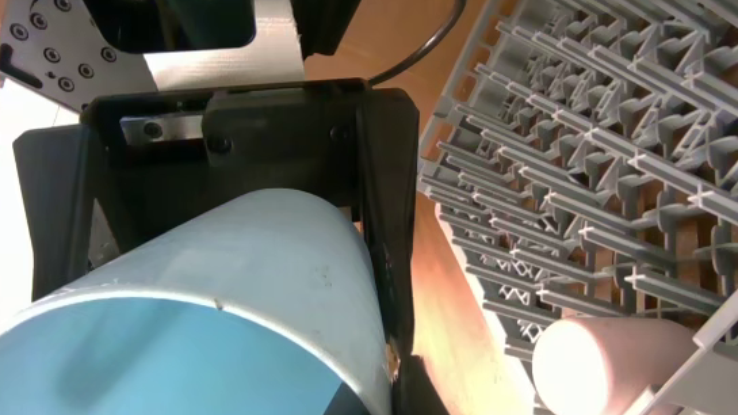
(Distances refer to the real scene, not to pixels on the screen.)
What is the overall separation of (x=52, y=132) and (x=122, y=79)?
0.082 metres

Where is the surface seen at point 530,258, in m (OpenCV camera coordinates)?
(0.132, 0.042, 0.352)

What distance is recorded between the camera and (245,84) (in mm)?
155

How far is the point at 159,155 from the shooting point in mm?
152

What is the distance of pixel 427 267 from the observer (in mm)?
722

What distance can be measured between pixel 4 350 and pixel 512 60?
1.963 ft

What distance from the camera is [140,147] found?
15.1 cm

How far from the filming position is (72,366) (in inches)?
3.48

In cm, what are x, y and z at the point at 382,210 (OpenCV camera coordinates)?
(0.4, 0.1, 12.3)

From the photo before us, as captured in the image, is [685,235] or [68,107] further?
[685,235]

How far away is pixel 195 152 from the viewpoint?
153 mm

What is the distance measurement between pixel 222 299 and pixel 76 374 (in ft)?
0.172

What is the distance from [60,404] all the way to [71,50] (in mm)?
167

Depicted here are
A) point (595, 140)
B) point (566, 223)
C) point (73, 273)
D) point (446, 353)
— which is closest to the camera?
point (73, 273)

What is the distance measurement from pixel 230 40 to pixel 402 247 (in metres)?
0.086

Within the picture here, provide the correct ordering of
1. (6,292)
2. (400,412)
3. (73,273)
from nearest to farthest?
(400,412)
(73,273)
(6,292)

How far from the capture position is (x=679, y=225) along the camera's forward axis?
309mm

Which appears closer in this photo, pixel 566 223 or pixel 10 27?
pixel 10 27

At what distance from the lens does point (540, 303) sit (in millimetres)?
430

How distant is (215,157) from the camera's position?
0.148 metres

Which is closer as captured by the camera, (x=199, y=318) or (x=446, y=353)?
(x=199, y=318)

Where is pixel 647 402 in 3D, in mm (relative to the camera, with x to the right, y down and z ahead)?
(131, 91, 197)

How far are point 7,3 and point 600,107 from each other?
445 millimetres
